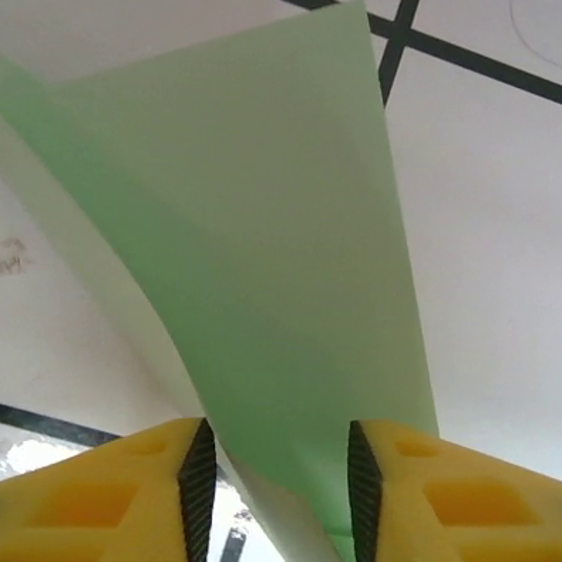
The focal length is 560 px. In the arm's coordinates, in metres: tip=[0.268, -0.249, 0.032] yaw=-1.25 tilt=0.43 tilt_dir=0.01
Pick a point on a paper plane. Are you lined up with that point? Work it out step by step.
Paper plane: at (248, 236)
Where the gripper would land: (265, 398)
Offset right in the picture ≈ -0.004 m
Offset up in the picture ≈ 0.034 m
Picture right, in the arm's axes = (cos(yaw), sin(yaw)) = (cos(-1.25), sin(-1.25)) = (0.315, -0.949)
Picture up, in the arm's axes = (-sin(yaw), cos(yaw)) = (0.949, 0.315)
Move = offset right × picture right + offset up × picture up = -0.004 × (0.315, -0.949) + 0.034 × (0.949, 0.315) = (0.031, 0.015) m
Target = tip + move = (0.268, -0.249) + (0.031, 0.015) = (0.299, -0.234) m
Distance to move = √(0.031² + 0.015²) = 0.034 m
Lined up (within 0.02 m)? 0.034 ≥ 0.02, so no
